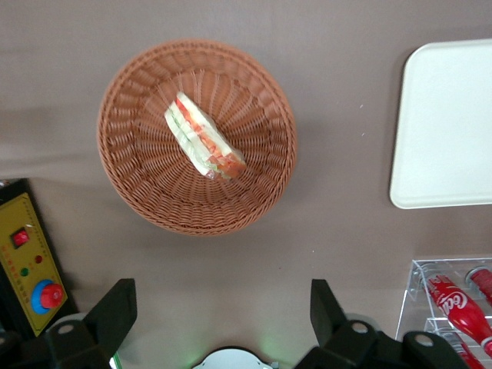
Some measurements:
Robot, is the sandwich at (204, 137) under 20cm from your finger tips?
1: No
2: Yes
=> 1
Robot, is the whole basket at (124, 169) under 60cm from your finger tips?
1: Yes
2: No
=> 1
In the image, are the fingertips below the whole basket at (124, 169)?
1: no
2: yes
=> 2
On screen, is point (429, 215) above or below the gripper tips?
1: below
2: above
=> 2
